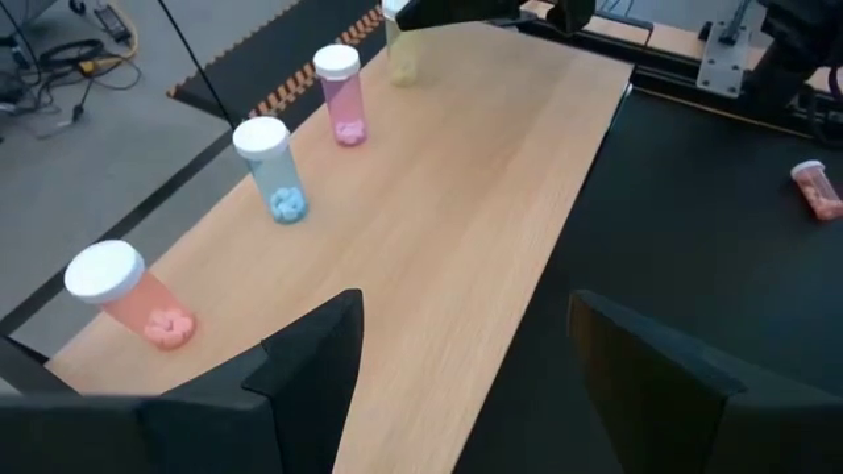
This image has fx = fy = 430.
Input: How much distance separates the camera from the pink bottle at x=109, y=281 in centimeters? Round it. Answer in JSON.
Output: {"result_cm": 16}
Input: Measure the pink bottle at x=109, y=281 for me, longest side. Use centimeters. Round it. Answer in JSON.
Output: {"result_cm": 6}
